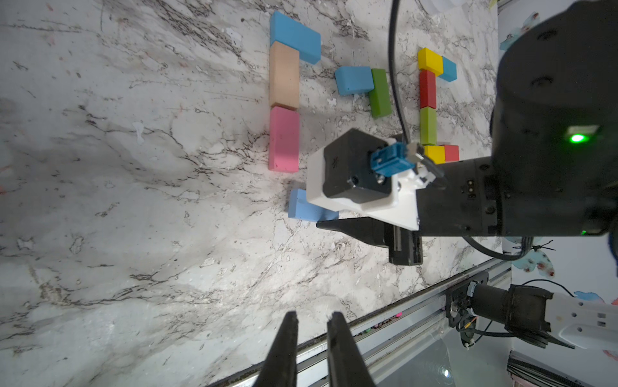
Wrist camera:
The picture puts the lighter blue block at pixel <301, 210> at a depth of 221 millimeters.
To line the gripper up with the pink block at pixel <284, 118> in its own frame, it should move 28 millimeters to the left and 55 millimeters up.
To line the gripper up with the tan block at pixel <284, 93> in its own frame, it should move 28 millimeters to the left and 77 millimeters up.
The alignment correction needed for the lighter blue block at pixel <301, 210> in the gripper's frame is 10 millimeters to the left and 23 millimeters down.
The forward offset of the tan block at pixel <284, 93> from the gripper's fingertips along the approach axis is 185 millimeters.
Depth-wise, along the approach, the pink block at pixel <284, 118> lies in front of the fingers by 170 millimeters.
